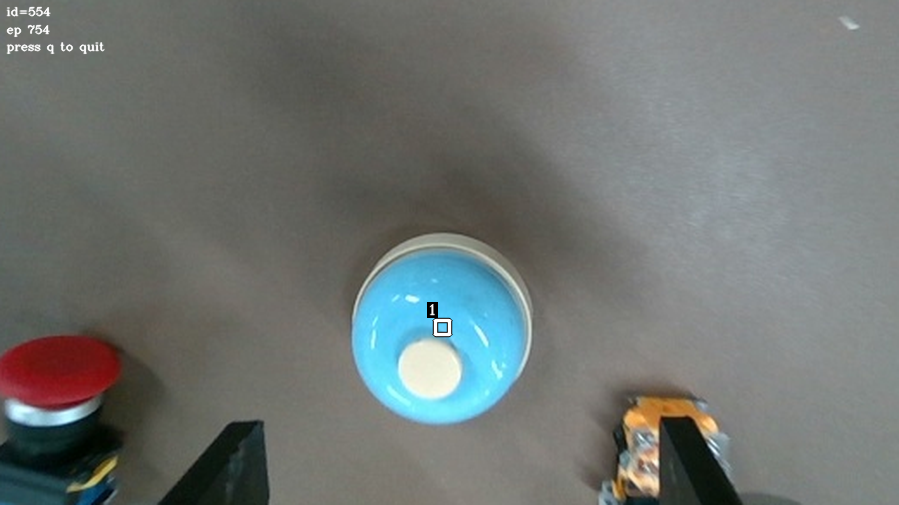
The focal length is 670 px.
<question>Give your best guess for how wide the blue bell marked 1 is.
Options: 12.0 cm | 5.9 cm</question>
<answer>5.9 cm</answer>
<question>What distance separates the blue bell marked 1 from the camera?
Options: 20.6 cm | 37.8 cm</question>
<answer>20.6 cm</answer>
